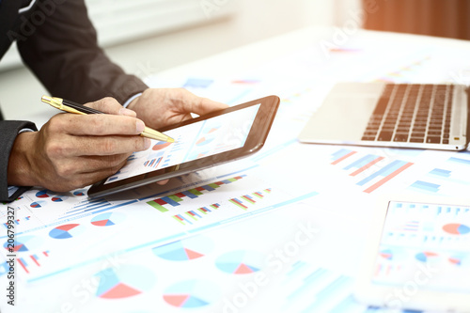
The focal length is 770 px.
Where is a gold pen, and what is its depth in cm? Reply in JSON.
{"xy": [89, 110], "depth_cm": 74.6}
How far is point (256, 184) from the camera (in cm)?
75.3
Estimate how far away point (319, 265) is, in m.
0.619
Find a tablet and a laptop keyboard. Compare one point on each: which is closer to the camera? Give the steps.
Tablet: pixel (195, 145), depth ≈ 74.1 cm
Laptop keyboard: pixel (412, 114), depth ≈ 85.7 cm
Depths: 74.1 < 85.7
Closer: tablet
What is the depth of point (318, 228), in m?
0.665
